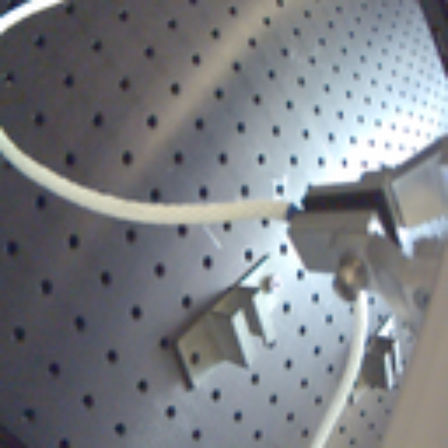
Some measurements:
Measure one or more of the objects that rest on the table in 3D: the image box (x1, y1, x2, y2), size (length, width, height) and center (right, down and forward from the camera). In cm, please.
1. gray metal bracket: [175, 256, 280, 388], [8.6, 3.0, 2.8], [1.2, 4.9, 23.7] cm

